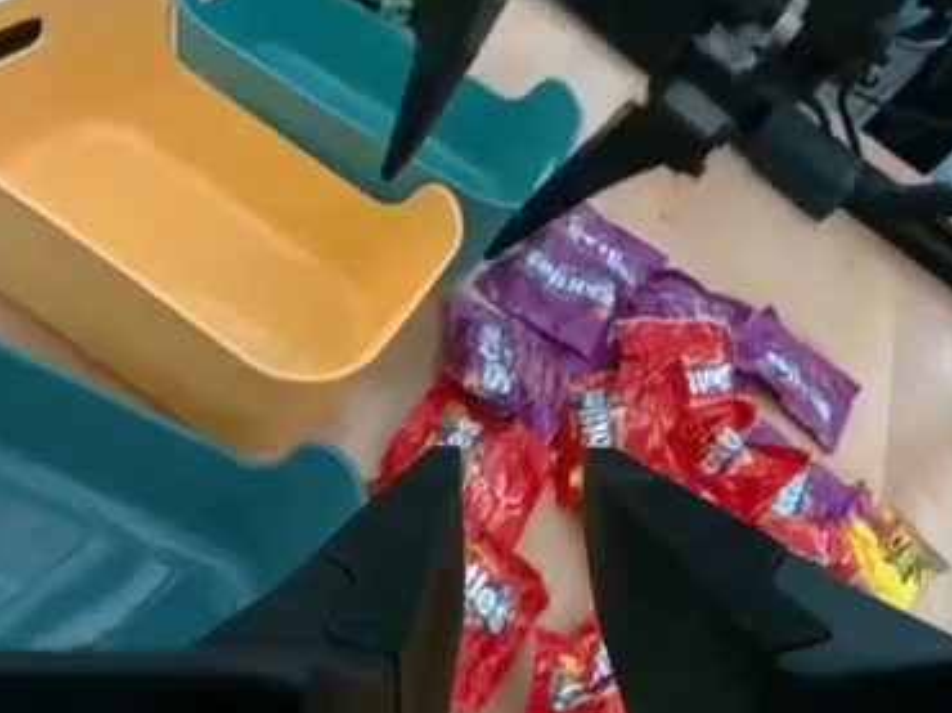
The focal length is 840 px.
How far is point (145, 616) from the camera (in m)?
0.285
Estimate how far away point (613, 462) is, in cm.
10.0
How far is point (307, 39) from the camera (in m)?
0.497
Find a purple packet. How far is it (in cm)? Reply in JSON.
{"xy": [816, 392], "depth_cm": 52.6}
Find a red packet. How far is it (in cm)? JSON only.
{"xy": [577, 709], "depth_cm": 31.4}
